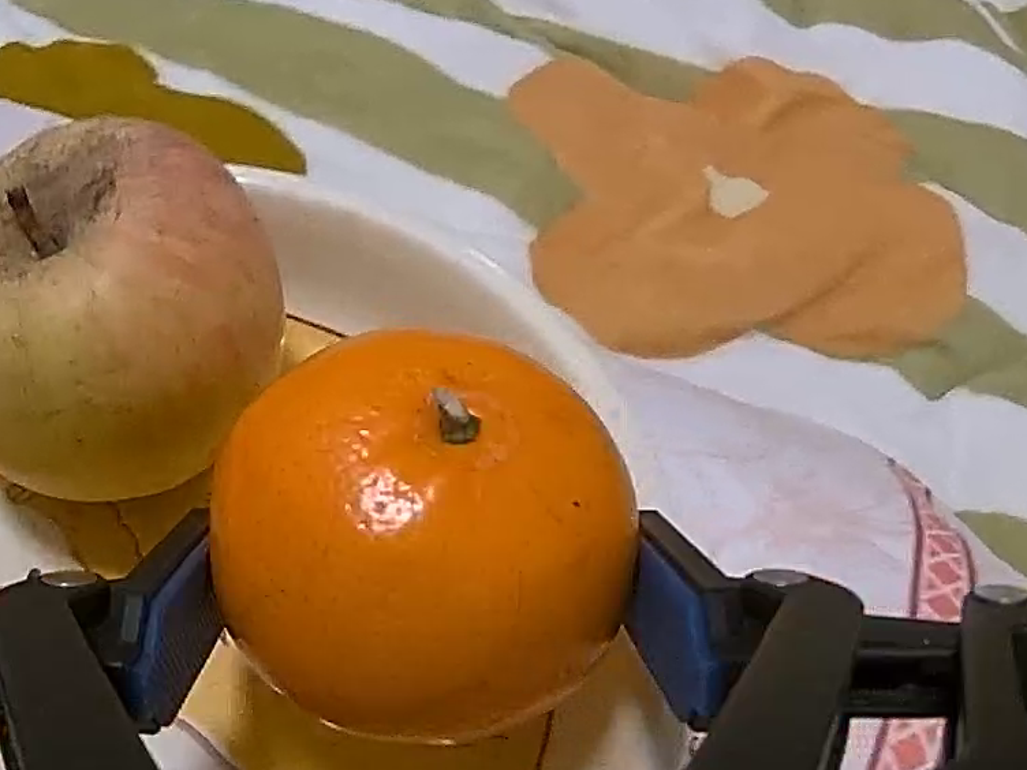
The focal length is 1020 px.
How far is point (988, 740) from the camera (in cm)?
6.2
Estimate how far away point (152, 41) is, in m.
0.631
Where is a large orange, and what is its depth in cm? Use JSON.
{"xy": [419, 505], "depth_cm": 11.2}
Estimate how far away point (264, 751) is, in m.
0.168
